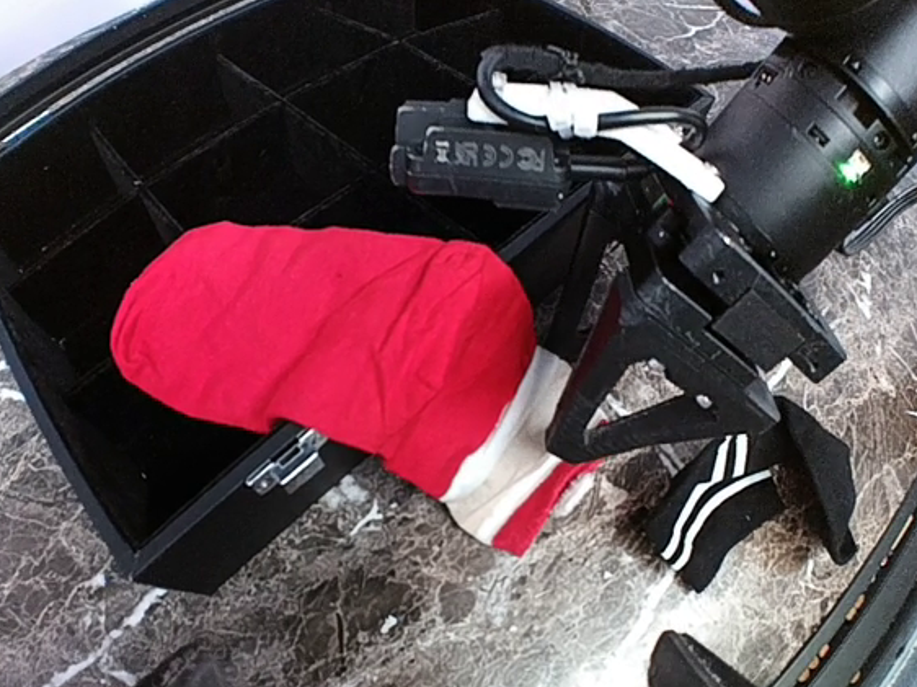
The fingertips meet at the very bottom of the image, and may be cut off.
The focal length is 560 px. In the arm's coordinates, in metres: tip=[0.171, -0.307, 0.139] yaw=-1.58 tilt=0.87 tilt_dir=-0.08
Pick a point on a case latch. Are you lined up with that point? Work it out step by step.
Case latch: at (299, 460)
Spot straight below the gripper: (411, 653)
Offset right in the picture ≈ -0.037 m
Offset up in the picture ≈ 0.059 m
Picture right, in the arm's axes = (cos(yaw), sin(yaw)) = (cos(-1.58), sin(-1.58)) = (-0.009, -1.000)
Picture up, in the arm's axes = (-sin(yaw), cos(yaw)) = (1.000, -0.009)
Move = offset right × picture right + offset up × picture up = -0.037 × (-0.009, -1.000) + 0.059 × (1.000, -0.009) = (0.059, 0.036) m
Target = tip + move = (0.171, -0.307) + (0.059, 0.036) = (0.230, -0.271) m
Distance to move = √(0.059² + 0.036²) = 0.069 m
Lined up (within 0.02 m)? 0.069 ≥ 0.02, so no
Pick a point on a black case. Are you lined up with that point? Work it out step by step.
Black case: at (227, 105)
Spot straight below the gripper: (411, 653)
Offset right in the picture ≈ -0.116 m
Offset up in the picture ≈ 0.292 m
Picture right, in the arm's axes = (cos(yaw), sin(yaw)) = (cos(-1.58), sin(-1.58)) = (-0.009, -1.000)
Picture up, in the arm's axes = (-sin(yaw), cos(yaw)) = (1.000, -0.009)
Move = offset right × picture right + offset up × picture up = -0.116 × (-0.009, -1.000) + 0.292 × (1.000, -0.009) = (0.293, 0.113) m
Target = tip + move = (0.171, -0.307) + (0.293, 0.113) = (0.464, -0.194) m
Distance to move = √(0.293² + 0.113²) = 0.314 m
Lined up (within 0.02 m)? 0.314 ≥ 0.02, so no
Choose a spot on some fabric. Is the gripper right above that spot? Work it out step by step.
Fabric: at (390, 345)
Spot straight below the gripper: (411, 653)
Offset right in the picture ≈ -0.010 m
Offset up in the picture ≈ 0.091 m
Picture right, in the arm's axes = (cos(yaw), sin(yaw)) = (cos(-1.58), sin(-1.58)) = (-0.009, -1.000)
Picture up, in the arm's axes = (-sin(yaw), cos(yaw)) = (1.000, -0.009)
Move = offset right × picture right + offset up × picture up = -0.010 × (-0.009, -1.000) + 0.091 × (1.000, -0.009) = (0.091, 0.009) m
Target = tip + move = (0.171, -0.307) + (0.091, 0.009) = (0.262, -0.298) m
Distance to move = √(0.091² + 0.009²) = 0.091 m
Lined up (within 0.02 m)? 0.091 ≥ 0.02, so no
